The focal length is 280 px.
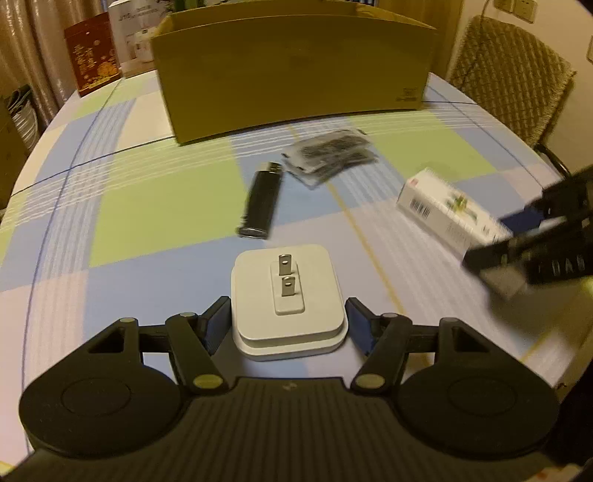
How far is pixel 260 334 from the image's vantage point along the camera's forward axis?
0.406 ft

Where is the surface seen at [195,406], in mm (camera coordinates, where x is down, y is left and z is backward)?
(38, 21, -50)

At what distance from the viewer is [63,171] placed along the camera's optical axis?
0.881ft

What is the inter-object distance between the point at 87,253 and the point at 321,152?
226 mm

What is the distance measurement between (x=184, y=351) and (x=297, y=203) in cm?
17.0

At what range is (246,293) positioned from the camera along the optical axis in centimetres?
13.9

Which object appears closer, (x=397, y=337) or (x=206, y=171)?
(x=397, y=337)

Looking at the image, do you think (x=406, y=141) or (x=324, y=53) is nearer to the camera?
(x=324, y=53)

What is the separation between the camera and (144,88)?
406 millimetres

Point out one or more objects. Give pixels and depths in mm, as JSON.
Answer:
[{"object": "black lighter", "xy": [260, 202], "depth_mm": 215}, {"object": "checked tablecloth", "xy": [163, 208], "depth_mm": 226}, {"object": "open cardboard box", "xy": [293, 74], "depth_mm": 258}, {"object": "white plug adapter", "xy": [287, 300], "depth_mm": 134}]

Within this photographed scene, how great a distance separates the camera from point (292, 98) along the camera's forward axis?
0.929 feet

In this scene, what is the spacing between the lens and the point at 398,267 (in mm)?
189

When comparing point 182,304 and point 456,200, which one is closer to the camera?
point 182,304

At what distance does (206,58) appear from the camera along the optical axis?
0.215 m

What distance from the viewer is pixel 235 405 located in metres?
0.052

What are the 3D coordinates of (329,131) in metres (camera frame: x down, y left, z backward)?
(-0.120, -0.046, -0.302)

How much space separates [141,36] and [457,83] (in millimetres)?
987

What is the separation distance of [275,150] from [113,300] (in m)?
0.207
